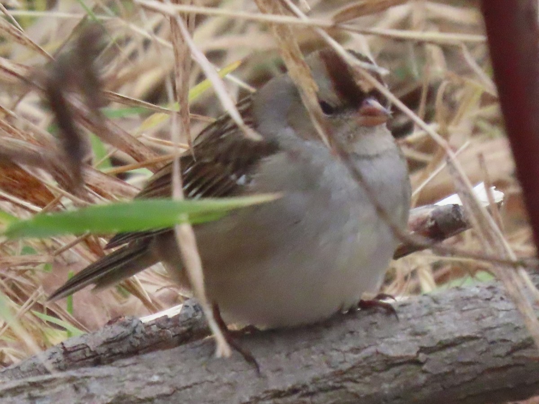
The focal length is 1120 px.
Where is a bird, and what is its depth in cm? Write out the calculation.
Location: (294, 226)
Opposite edges: (49, 298), (388, 131)
Size in the image = √((388 − 49)² + (298 − 131)²) = 378 px
Physical size ≈ 13.9 cm
Distance = focal length × physical size ÷ size in the image = 1120 × 13.9 ÷ 378 = 41.2 cm
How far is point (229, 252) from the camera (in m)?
0.405
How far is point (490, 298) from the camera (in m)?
0.401
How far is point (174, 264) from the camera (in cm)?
43.7
